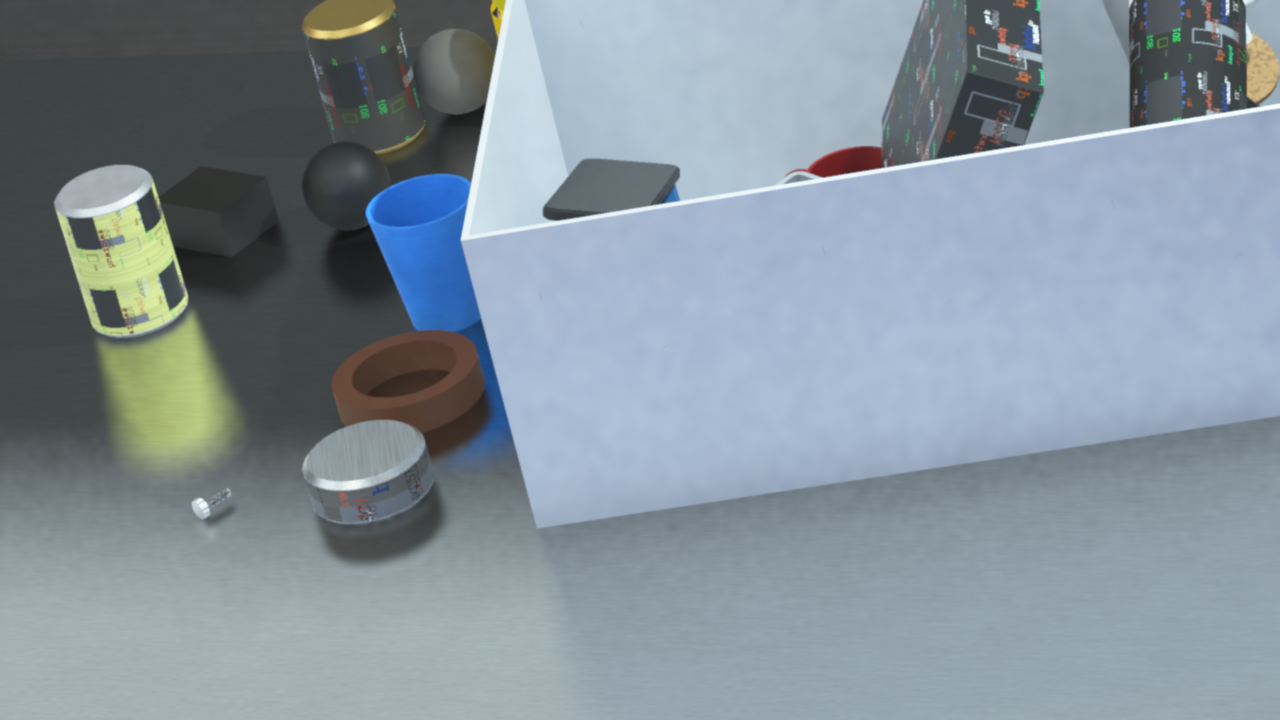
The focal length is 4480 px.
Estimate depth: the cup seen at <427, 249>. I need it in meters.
Its depth is about 3.17 meters.
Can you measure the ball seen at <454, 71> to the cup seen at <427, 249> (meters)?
It comes to 0.34 meters.
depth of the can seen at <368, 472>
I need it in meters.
It's roughly 2.99 meters from the lens.
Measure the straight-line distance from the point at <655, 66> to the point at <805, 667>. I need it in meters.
I get 0.63 meters.
